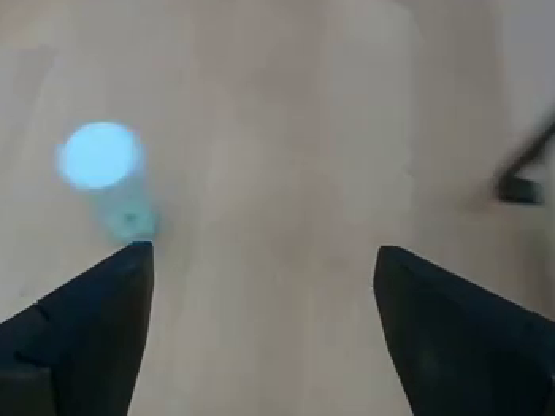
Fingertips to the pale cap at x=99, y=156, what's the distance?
My estimate: 3.5 inches.
